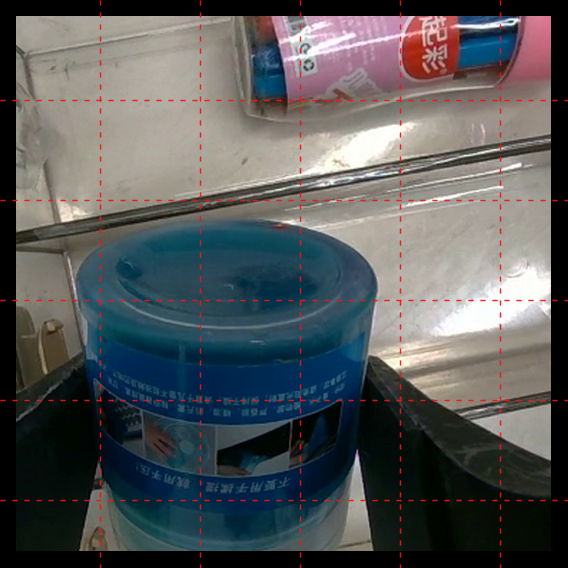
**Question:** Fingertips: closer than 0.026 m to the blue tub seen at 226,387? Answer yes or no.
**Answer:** No.

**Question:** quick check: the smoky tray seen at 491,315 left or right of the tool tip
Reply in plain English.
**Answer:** The smoky tray seen at 491,315 is positioned to the gripper's right.

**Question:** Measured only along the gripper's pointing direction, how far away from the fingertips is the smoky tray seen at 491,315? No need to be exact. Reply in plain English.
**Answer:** Ignoring sideways offset, the smoky tray seen at 491,315 is ahead of the fingertips along the gripper's axis by 0.06 m.

